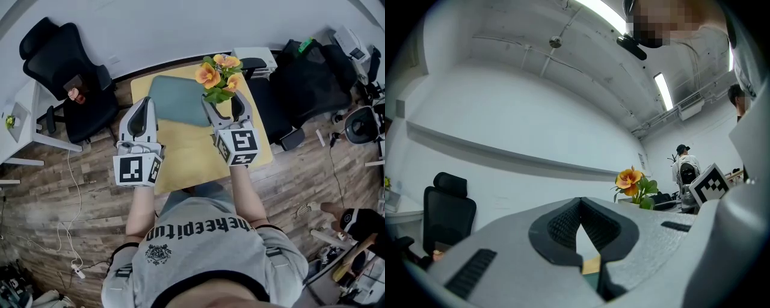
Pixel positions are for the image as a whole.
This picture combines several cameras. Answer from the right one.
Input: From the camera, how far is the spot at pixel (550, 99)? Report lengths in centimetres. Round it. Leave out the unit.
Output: 132
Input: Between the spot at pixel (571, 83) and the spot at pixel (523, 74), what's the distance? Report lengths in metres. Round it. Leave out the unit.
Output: 0.97
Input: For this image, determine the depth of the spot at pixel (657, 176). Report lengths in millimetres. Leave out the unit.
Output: 2749
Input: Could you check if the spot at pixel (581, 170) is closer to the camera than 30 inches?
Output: No
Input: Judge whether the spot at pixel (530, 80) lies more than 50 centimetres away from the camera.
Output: Yes
